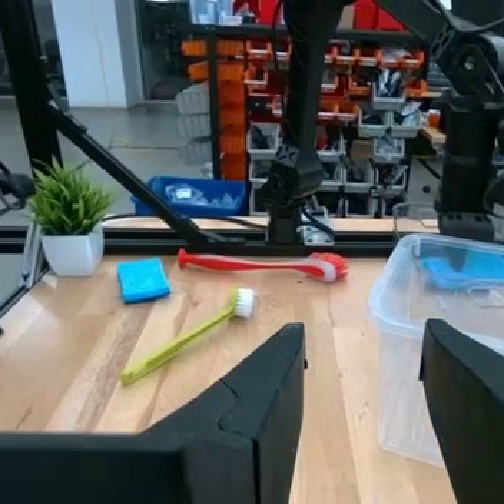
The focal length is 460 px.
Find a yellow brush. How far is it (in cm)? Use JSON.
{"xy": [241, 307], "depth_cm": 58.9}
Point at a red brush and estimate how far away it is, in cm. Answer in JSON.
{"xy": [322, 265], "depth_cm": 68.7}
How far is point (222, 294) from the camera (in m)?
0.657
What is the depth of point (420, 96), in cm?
230.3
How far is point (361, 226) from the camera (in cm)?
86.8
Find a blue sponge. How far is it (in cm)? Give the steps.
Position in the image: (142, 274)
Opposite edges: (121, 284), (164, 276)
Size in pixels = √((164 - 121)² + (284 - 276)²) = 44 px
True size ≈ 5.9 cm
Depth = focal length · true size / size in pixels = 460 · 5.9 / 44 = 61.7 cm
